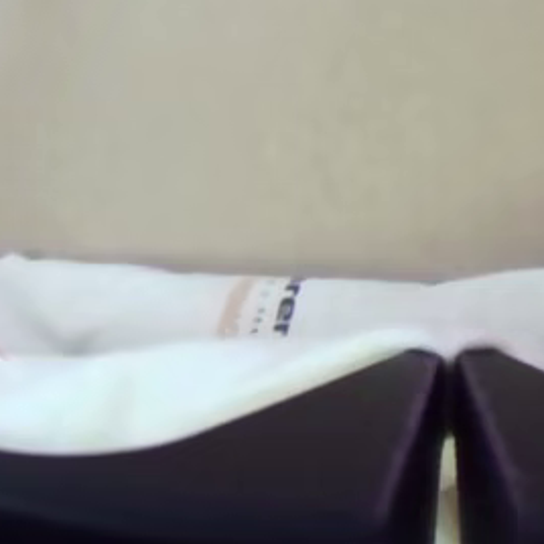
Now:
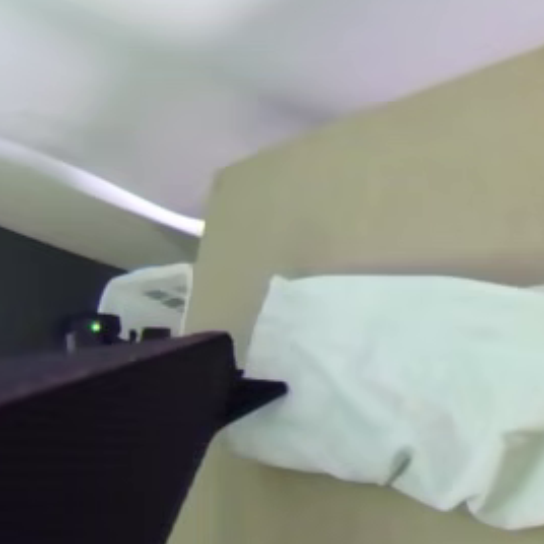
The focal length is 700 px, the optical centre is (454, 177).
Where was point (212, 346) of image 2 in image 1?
on the gripper
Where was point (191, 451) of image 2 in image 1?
on the gripper
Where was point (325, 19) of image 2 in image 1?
out of view
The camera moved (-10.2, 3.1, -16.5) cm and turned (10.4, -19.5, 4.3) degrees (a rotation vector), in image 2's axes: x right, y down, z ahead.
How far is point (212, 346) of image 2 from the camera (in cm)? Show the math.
In image 1: it moves with the camera, so can't triangulate
Depth ≈ 9.9 cm
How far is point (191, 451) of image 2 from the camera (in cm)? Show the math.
In image 1: it moves with the camera, so can't triangulate
Depth ≈ 9.0 cm
